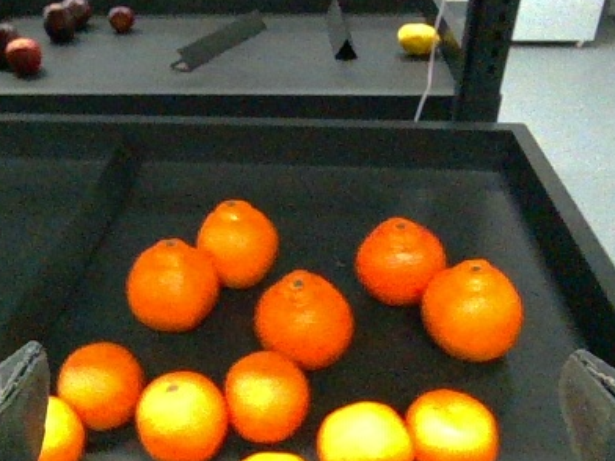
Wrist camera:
* **the surface at (195, 446) depth (centimetres):** 50.6
* **the surface at (135, 410) camera distance (centimetres):** 56.6
* **the surface at (557, 265) depth from viewpoint (centimetres):** 76.5
* **depth of the surface at (446, 108) (centimetres):** 106.2
* **the surface at (40, 427) vs the surface at (328, 292) closest:** surface at (40, 427)
* **depth reading for the surface at (603, 375) (centimetres):** 9.3
